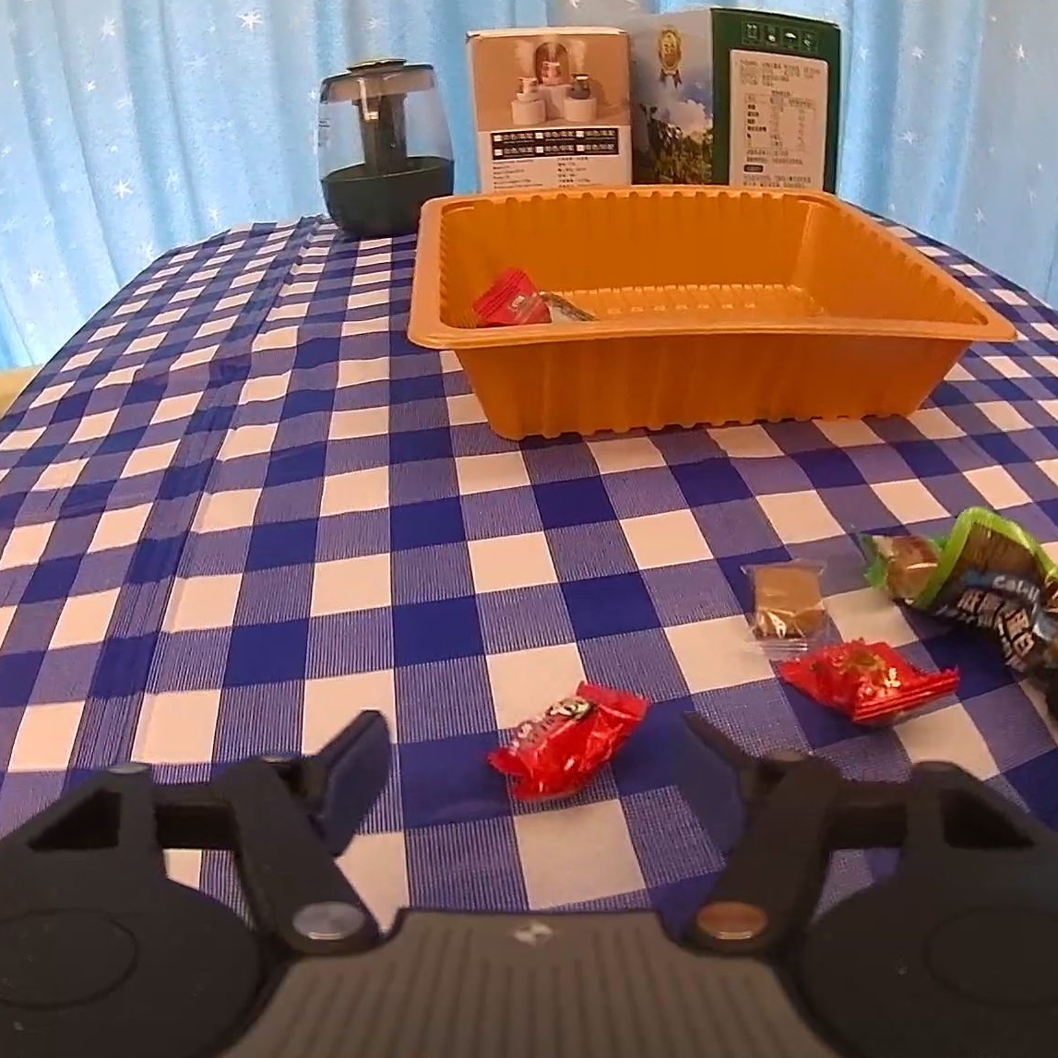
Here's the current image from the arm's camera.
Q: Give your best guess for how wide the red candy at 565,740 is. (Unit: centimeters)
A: 2.1 centimeters
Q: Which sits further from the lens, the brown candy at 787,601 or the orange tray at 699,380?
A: the orange tray
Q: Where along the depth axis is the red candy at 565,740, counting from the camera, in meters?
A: 0.165 meters
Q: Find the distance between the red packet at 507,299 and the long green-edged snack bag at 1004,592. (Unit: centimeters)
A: 22.3 centimeters
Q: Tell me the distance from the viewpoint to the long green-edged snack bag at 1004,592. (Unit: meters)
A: 0.174 meters
